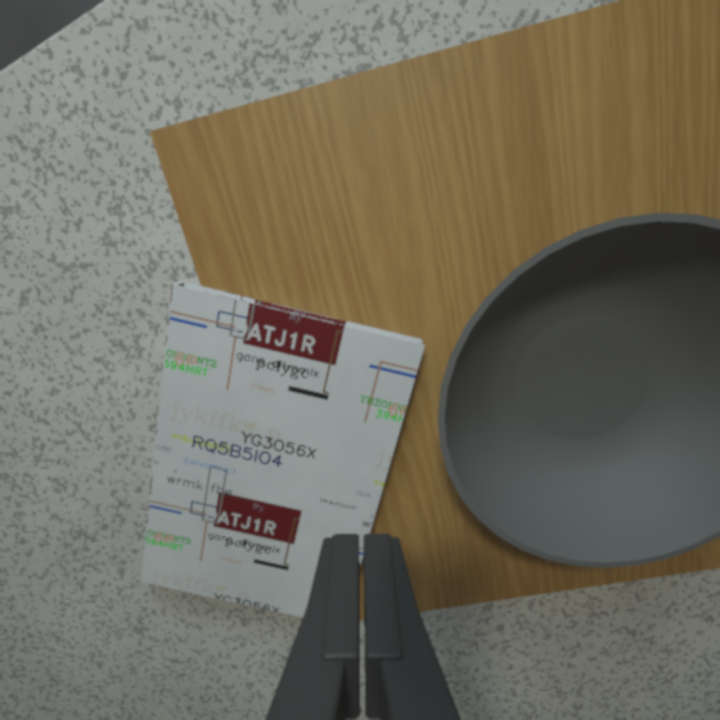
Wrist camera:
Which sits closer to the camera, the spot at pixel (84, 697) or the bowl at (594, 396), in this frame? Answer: bowl at (594, 396)
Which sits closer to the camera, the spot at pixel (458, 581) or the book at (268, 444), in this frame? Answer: book at (268, 444)
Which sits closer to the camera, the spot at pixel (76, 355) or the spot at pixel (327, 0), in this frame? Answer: spot at pixel (327, 0)
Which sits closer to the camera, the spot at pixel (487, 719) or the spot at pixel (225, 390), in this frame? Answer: spot at pixel (225, 390)
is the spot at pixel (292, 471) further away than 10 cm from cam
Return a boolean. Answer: True
